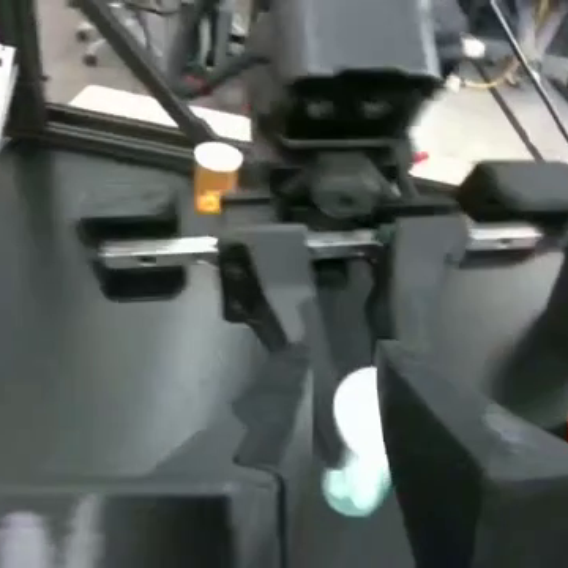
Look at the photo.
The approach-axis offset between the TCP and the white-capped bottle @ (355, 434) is 2.1cm.
